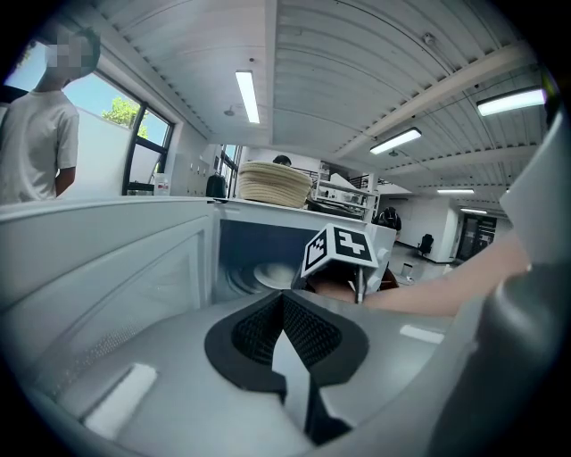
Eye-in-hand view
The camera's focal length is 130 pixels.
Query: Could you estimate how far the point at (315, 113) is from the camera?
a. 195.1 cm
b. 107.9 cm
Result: a
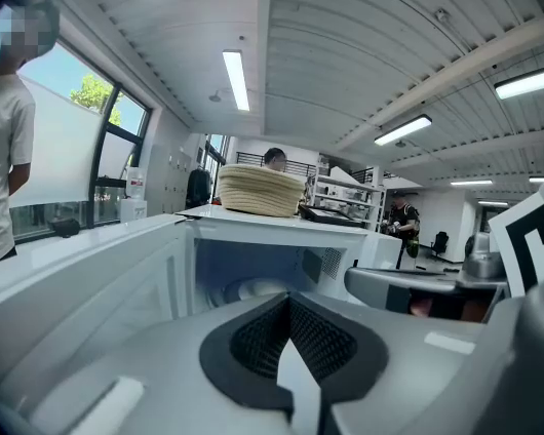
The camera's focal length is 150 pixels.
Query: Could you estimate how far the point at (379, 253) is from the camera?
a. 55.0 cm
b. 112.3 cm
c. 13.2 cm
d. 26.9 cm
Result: d
